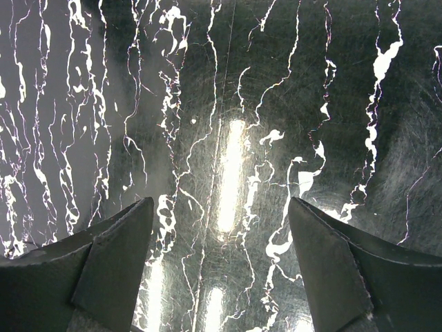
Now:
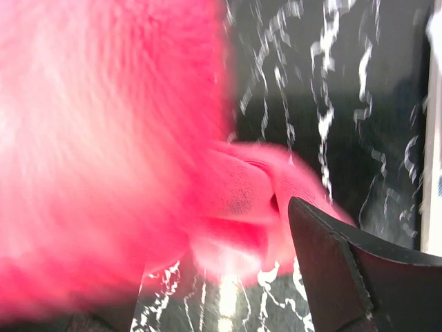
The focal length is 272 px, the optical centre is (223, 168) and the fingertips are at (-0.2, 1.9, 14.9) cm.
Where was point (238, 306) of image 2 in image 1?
[241, 274]
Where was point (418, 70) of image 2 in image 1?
out of view
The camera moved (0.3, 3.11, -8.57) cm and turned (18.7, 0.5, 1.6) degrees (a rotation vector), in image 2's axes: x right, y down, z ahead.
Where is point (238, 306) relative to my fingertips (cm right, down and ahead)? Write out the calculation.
Same point in image 1: (241, 274)
Lens distortion: small
Corrected for the turn = (241, 274) rotated by (-18.7, -0.5, -1.6) degrees = (247, 395)
Disparity in y = 395 − 306 = 89 px
Pixels from centre = 395 − 168 = 227 px
Depth = (focal length × move down − pixels from centre × move ahead) ÷ disparity = (272 × 3.11 − 227 × (-8.57)) ÷ 89 = (845.92 − (-1945.39)) ÷ 89 = 2791.31 ÷ 89 = 31.4 cm
Right of the camera = (x − centre x) × depth ÷ focal length = (238 − 223) × 31.4 ÷ 272 = 1.7 cm
Down from the camera = (y − centre y) × depth ÷ focal length = (306 − 168) × 31.4 ÷ 272 = 15.9 cm
Offset = (right, down, depth) − fingertips = (1.7, 15.9, 31.4) − (-0.2, 1.9, 14.9) = (1.9, 14.0, 16.5) cm
Is that point where the fingertips would close? no
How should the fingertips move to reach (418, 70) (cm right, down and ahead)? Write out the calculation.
Same point in image 1: out of view, so can't triangulate
Depth by eye ≈ 26.7 cm
Right of the camera ≈ 19.4 cm
Down from the camera ≈ -9.9 cm
Offset = (right, down, depth) − fingertips = (19.4, -9.9, 26.7) − (-0.2, 1.9, 14.9) = (19.6, -11.8, 11.8) cm
Is that point where the fingertips would close? no
